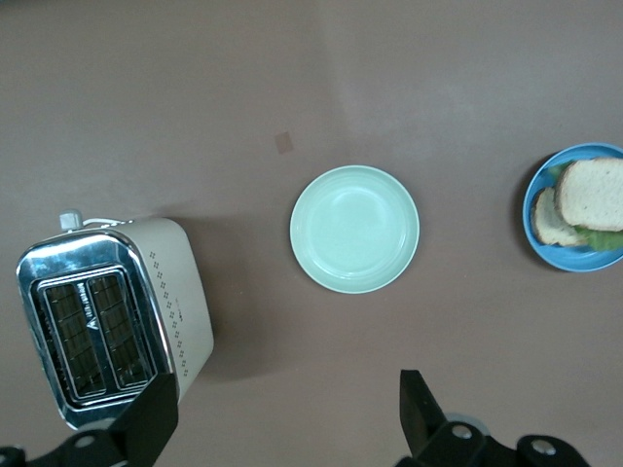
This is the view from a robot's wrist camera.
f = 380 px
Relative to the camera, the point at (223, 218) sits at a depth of 0.603 m.
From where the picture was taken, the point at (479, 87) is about 0.573 m away.
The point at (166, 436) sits 0.139 m from the camera.
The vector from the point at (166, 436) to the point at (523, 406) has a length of 0.687 m.
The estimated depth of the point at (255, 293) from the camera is 0.619 m.
